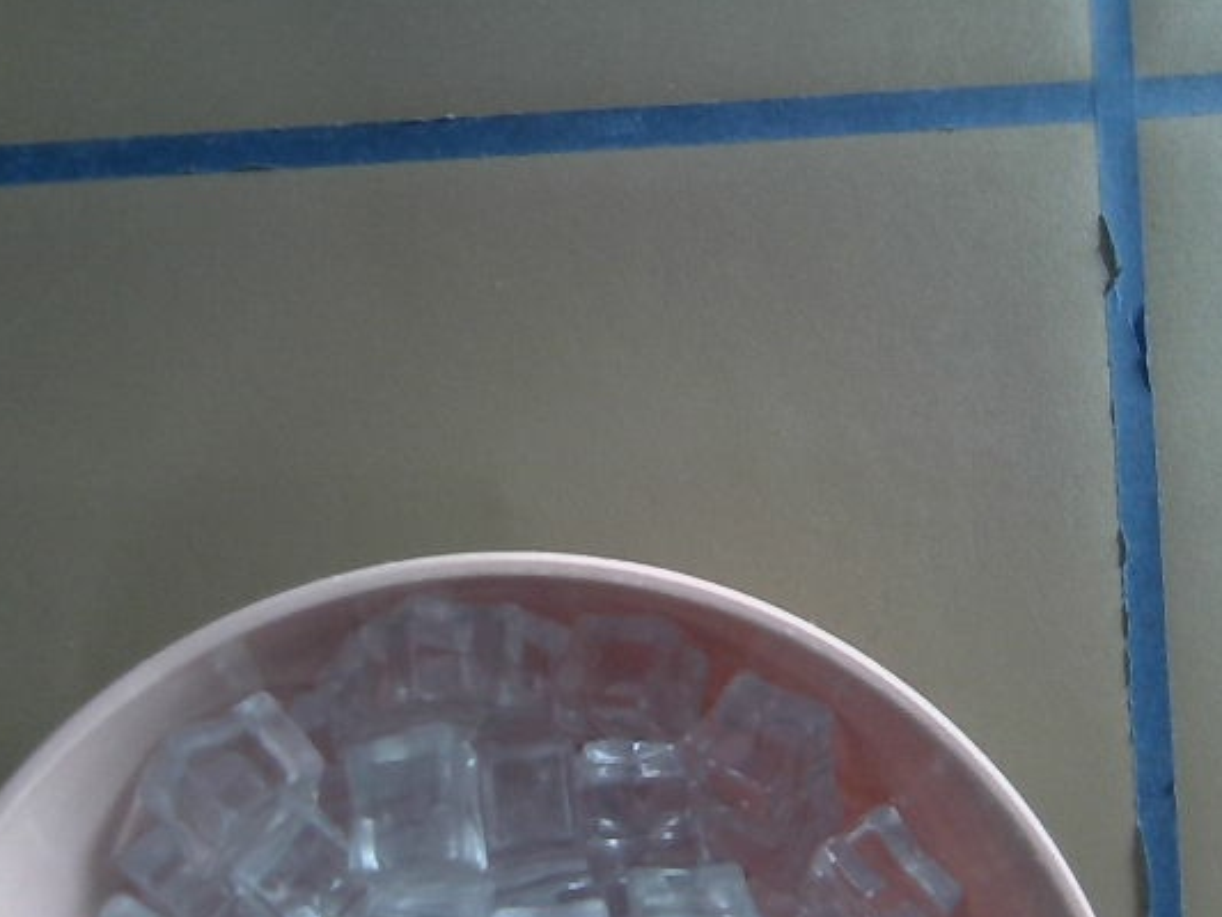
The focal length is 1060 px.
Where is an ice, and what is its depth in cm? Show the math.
Position in the image: (631, 677)
Endpoints: (558, 675), (705, 680)
Size in pixels = √((705 - 558)² + (680 - 675)²) = 147 px
Real size ≈ 3.0 cm
Distance from the camera = focal length · real size / size in pixels = 1060 · 3.0 / 147 = 21.6 cm
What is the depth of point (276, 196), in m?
0.263
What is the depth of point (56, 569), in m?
0.262
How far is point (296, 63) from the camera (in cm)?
26.3
